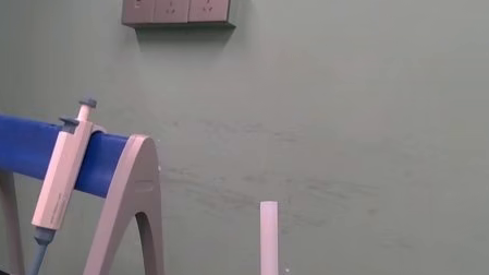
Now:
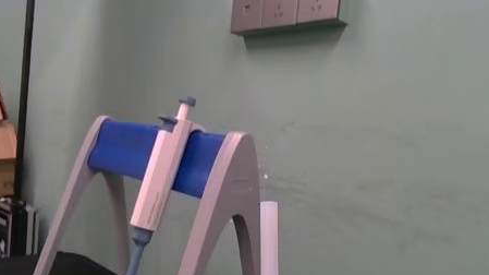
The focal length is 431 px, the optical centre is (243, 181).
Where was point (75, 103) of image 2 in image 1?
out of view
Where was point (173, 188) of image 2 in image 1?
[75, 187]
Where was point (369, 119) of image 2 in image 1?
[256, 116]
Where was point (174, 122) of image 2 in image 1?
[76, 124]
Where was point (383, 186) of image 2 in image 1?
[268, 177]
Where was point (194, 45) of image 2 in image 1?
[81, 31]
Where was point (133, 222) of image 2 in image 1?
[35, 221]
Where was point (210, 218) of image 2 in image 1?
[116, 217]
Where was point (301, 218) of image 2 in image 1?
[193, 208]
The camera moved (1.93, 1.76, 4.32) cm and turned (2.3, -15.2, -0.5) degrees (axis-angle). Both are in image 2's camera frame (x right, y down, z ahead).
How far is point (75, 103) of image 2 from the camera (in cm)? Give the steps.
Same point in image 1: out of view, so can't triangulate
Depth ≈ 149.3 cm
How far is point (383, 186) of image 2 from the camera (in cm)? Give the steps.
Same point in image 1: (268, 177)
Lens distortion: small
Corrected for the turn = (268, 177) rotated by (-2.3, 15.2, 0.5) degrees = (387, 195)
Disparity in y = 195 - 186 = 9 px, too small to triangulate
Depth ≈ 70.5 cm
